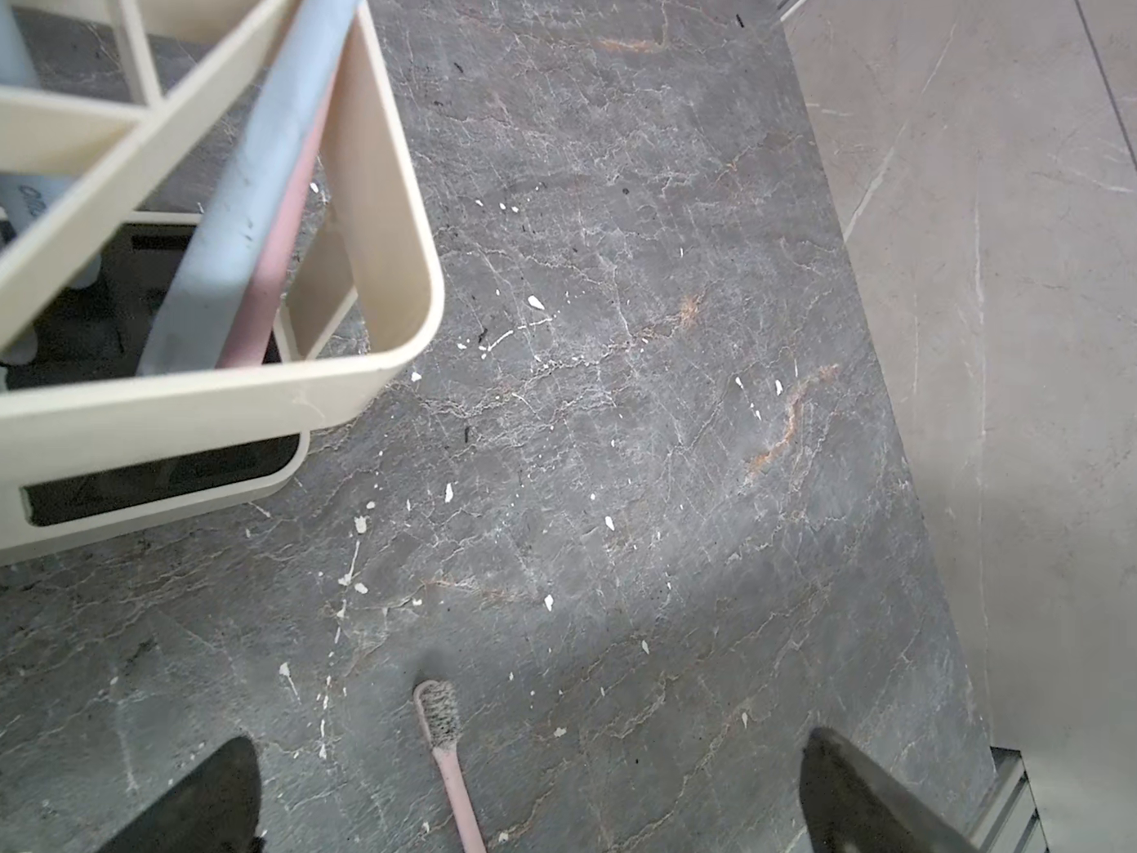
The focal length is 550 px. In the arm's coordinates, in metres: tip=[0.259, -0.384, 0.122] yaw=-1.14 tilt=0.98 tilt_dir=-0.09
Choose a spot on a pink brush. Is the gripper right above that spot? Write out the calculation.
Pink brush: pixel (433, 695)
Spot straight below the gripper: (339, 725)
Error right in the image ≈ 0.032 m
Error up in the image ≈ 0.007 m
Image right, in the arm's axes = (cos(yaw), sin(yaw)) = (cos(-1.14), sin(-1.14)) = (0.418, -0.909)
Image up, in the arm's axes = (-sin(yaw), cos(yaw)) = (0.909, 0.418)
Move = error right × image right + error up × image up = 0.032 × (0.418, -0.909) + 0.007 × (0.909, 0.418) = (0.020, -0.026) m
Goal = tip + move = (0.259, -0.384) + (0.020, -0.026) = (0.279, -0.410) m
Length of the move = √(0.020² + (-0.026)²) = 0.033 m
Lined up (within 0.02 m)? 0.033 ≥ 0.02, so no
